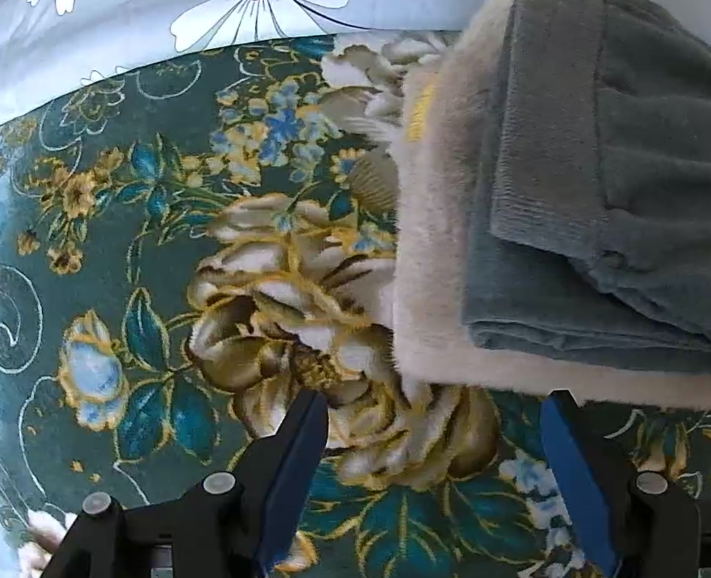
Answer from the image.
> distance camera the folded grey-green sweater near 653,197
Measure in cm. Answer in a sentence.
It's 14 centimeters away.
